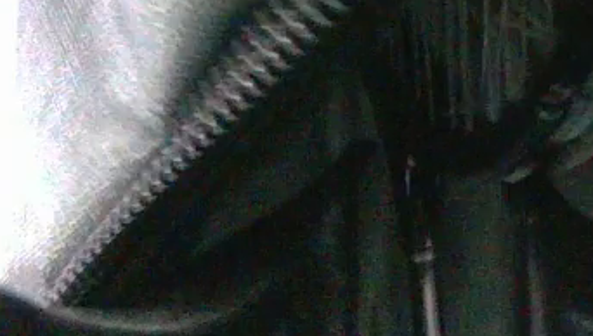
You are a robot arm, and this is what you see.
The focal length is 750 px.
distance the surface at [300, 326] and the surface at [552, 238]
3.4 cm.
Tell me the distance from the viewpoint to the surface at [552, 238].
9.3 cm.
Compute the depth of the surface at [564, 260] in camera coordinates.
8.4 cm.
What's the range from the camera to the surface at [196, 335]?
6.6 cm.
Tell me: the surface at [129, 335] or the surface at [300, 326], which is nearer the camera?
The surface at [129, 335].
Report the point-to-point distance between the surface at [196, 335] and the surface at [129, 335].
1.3 cm.
